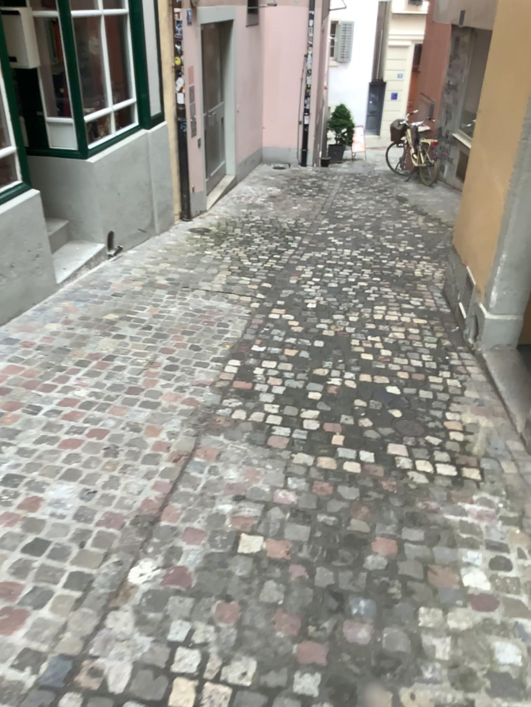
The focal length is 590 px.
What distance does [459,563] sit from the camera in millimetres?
2156

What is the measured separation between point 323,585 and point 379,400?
1421 mm

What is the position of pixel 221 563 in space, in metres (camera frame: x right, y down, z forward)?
(-0.15, 0.78, 2.10)

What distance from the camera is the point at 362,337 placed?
404 cm

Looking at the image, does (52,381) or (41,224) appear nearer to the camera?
(52,381)

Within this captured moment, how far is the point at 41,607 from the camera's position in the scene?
1.87 m

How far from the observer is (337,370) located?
357 centimetres

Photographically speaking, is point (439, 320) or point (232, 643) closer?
point (232, 643)

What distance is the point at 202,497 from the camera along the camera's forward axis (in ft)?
7.95

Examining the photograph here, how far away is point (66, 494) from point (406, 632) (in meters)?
1.39

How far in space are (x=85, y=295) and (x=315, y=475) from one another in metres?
2.54

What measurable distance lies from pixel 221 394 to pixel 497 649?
181 centimetres

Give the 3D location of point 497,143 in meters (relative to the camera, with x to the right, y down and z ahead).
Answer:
(1.46, -1.26, 3.65)

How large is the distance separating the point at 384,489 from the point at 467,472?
1.45 ft

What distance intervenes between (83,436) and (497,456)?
1.98 meters

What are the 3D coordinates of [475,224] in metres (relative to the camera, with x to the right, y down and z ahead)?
(1.40, -0.81, 3.87)

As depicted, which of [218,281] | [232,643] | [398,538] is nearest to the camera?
[232,643]

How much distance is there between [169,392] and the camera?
318 cm

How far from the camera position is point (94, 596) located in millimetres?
1932

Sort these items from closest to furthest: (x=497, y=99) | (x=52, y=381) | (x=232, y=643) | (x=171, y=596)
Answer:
1. (x=232, y=643)
2. (x=171, y=596)
3. (x=52, y=381)
4. (x=497, y=99)

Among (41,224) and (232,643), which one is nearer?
(232,643)

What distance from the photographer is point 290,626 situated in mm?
1852

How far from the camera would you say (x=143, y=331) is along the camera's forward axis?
388 cm
